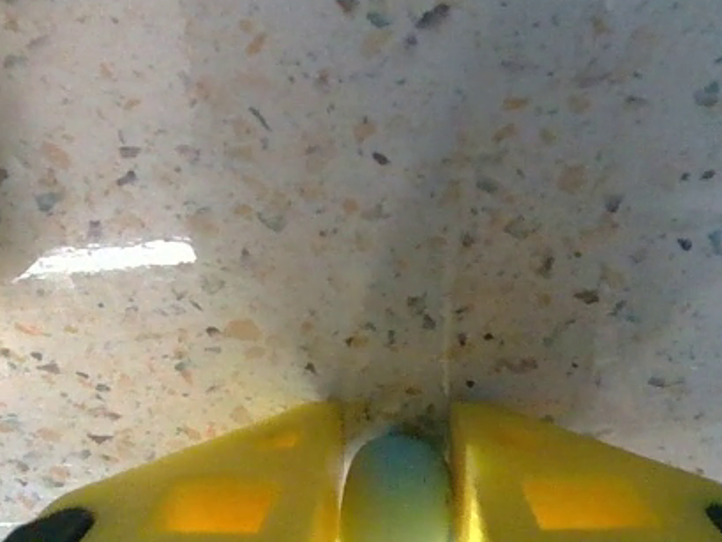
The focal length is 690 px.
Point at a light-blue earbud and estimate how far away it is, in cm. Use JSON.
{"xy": [396, 491], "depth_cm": 8.3}
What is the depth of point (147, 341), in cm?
8.6
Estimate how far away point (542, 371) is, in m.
0.086
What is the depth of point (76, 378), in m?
0.089
